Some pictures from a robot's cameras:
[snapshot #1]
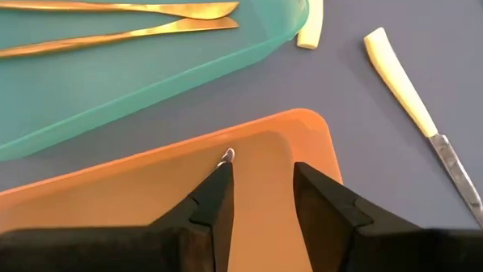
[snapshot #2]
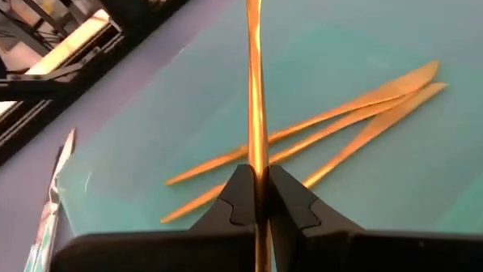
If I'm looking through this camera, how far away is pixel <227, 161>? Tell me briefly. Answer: Roughly 8.2in from the viewpoint.
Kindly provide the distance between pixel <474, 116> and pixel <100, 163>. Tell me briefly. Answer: 12.1in
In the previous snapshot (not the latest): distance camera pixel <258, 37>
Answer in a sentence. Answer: It's 9.1in away.
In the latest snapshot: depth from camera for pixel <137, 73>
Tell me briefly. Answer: Depth: 13.0in.
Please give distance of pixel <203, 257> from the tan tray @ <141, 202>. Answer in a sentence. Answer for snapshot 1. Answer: I get 6.9in.
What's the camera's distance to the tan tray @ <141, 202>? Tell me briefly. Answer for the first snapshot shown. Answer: Close to 8.3in.
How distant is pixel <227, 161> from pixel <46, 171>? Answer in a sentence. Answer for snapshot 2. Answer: They're about 9.3in apart.
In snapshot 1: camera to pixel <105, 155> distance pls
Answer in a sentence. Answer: I'd say 8.3in.
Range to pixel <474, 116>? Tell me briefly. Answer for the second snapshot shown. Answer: Roughly 6.4in.
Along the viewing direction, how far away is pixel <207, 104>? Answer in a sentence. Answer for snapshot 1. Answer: That's 8.8in.
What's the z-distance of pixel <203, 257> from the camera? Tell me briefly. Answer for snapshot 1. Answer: About 2.1in from the camera.
